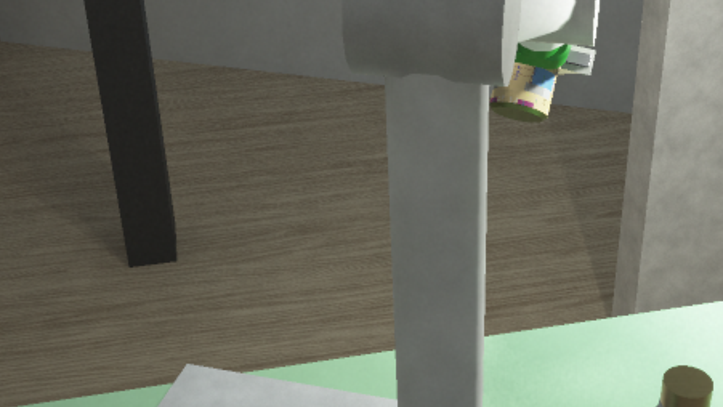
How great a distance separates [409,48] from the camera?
0.566 metres

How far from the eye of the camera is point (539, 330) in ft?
3.848

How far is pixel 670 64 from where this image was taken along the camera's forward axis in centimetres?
201.5

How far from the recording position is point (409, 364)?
28.09 inches

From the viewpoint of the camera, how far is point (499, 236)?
9.343 feet

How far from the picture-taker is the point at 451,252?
0.651 meters

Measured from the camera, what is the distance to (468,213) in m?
0.640
